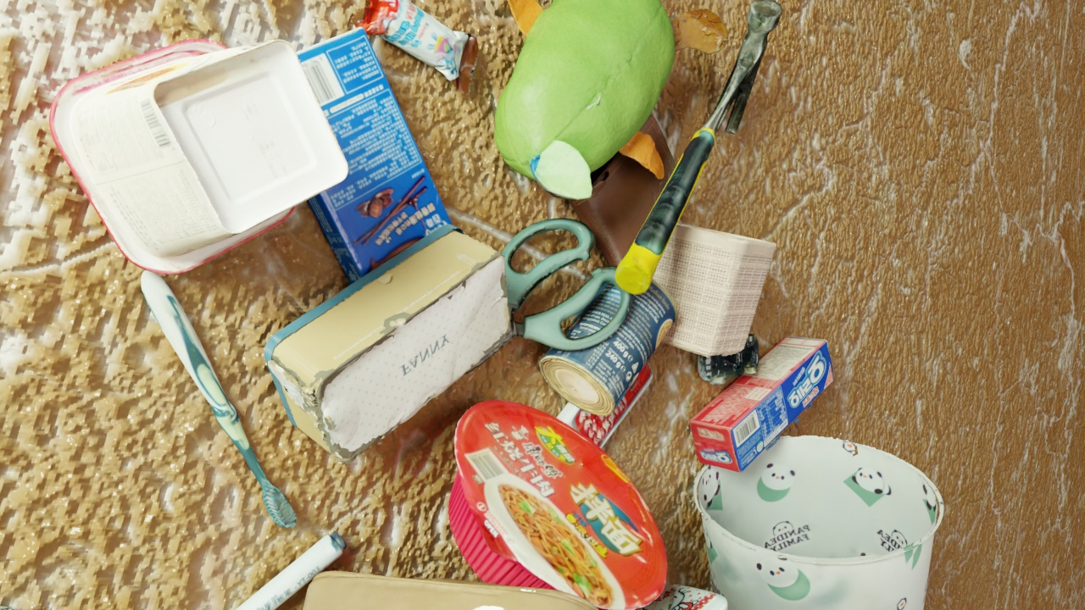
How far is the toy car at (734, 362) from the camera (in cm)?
82.7
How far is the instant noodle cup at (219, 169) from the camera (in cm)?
41.9
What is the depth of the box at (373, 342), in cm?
53.0
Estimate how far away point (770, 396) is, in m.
0.831
